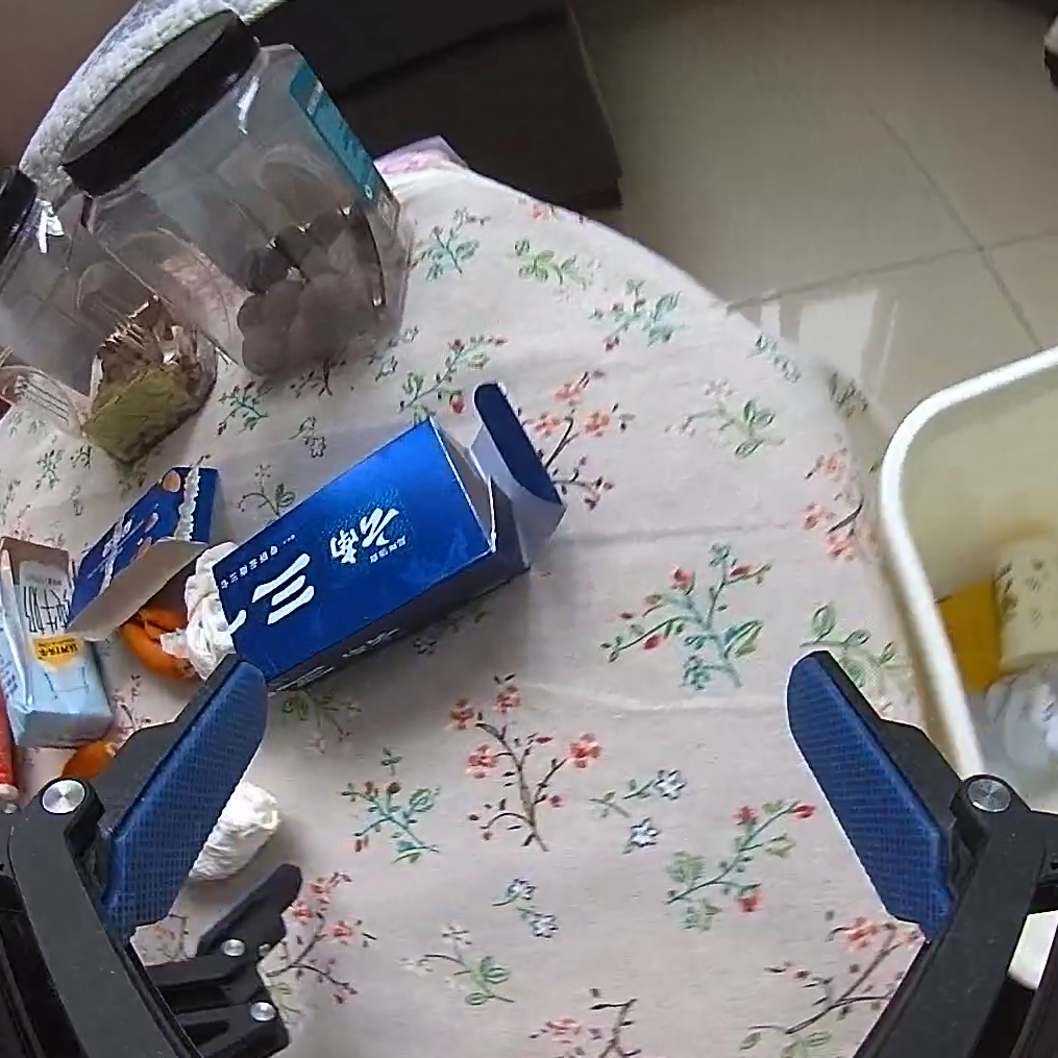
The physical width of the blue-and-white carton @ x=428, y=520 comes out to 0.059 m.
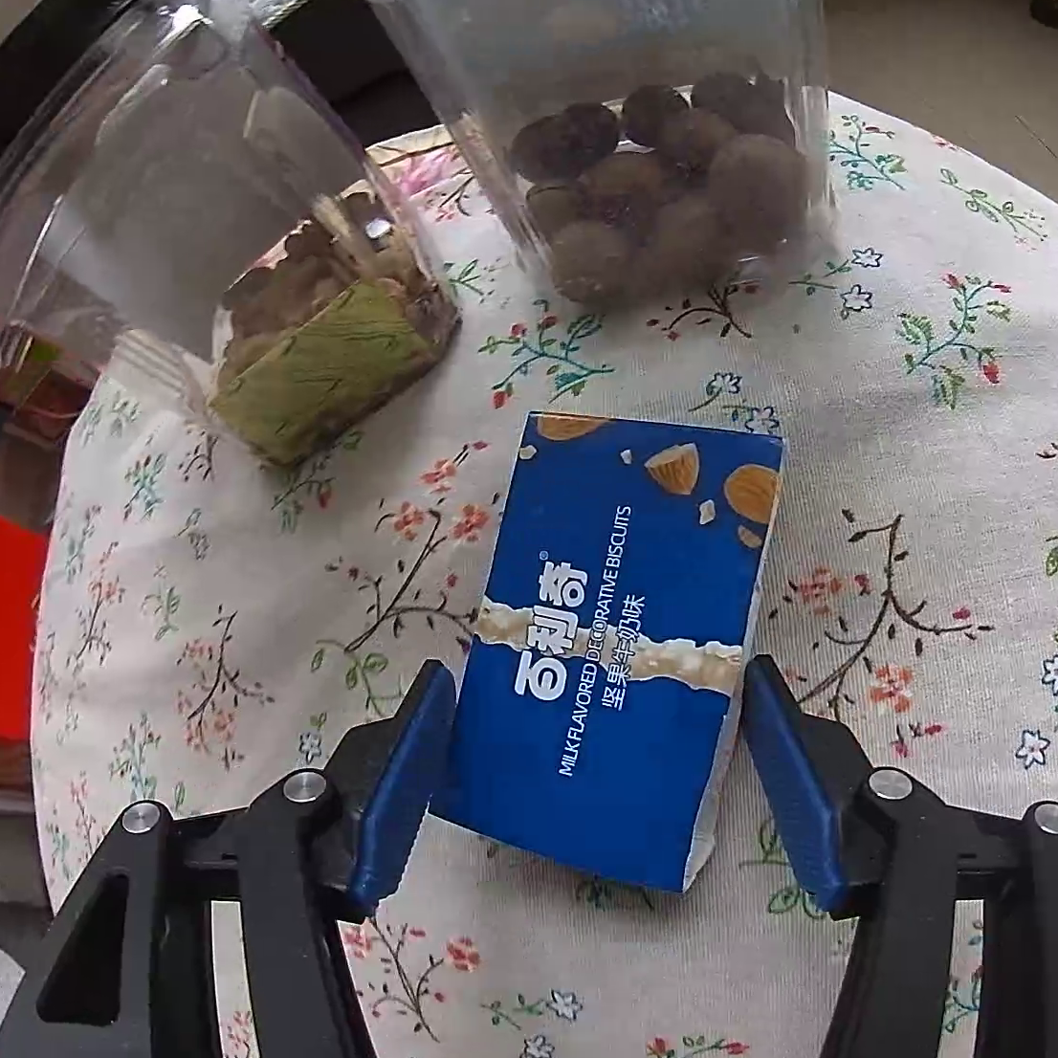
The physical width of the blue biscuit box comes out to 0.053 m.
